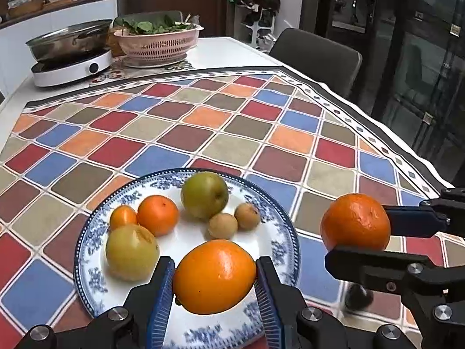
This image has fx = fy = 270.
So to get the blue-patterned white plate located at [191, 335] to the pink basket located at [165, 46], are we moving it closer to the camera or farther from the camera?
Farther
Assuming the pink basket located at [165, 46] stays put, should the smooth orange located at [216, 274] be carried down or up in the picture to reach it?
Up
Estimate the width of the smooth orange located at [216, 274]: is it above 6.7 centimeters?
No
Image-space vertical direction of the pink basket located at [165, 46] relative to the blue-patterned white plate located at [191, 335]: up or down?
Up
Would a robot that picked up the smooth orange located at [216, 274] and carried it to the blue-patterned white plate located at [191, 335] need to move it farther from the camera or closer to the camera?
Farther
